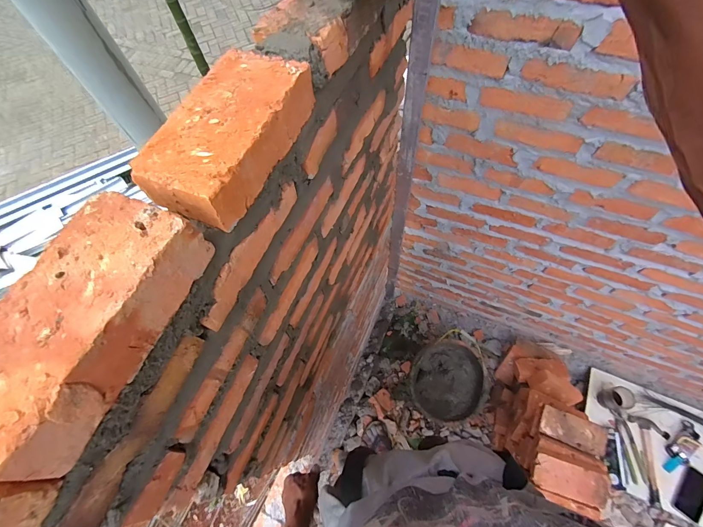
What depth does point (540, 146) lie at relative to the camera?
64.6 cm

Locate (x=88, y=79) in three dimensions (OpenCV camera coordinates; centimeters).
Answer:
(-113.5, -79.4, 139.9)

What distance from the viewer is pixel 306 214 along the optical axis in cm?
38.2

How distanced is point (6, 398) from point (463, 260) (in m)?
1.061

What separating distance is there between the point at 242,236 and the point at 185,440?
0.629 feet

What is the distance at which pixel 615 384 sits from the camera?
3.918ft

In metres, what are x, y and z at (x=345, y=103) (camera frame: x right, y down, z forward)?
(-0.008, -0.184, 0.381)

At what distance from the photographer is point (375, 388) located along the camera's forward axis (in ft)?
4.358

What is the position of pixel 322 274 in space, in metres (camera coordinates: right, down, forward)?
(-0.046, 0.018, 0.515)

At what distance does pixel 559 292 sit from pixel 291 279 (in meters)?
0.921

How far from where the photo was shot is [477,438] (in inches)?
48.20

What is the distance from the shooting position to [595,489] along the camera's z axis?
2.596ft

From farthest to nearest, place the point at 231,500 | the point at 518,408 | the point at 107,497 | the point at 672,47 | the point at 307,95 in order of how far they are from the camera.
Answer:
the point at 231,500, the point at 518,408, the point at 307,95, the point at 107,497, the point at 672,47

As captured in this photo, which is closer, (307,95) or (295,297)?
(307,95)

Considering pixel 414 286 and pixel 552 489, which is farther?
pixel 414 286

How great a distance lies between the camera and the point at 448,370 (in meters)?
1.191

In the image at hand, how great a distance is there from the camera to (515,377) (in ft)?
3.838

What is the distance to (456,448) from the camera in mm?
527

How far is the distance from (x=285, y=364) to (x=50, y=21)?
166.3 cm

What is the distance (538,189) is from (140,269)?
770mm

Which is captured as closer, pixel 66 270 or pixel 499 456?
pixel 66 270

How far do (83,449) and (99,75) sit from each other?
178.6 centimetres

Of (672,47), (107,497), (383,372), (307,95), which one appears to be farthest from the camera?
(383,372)
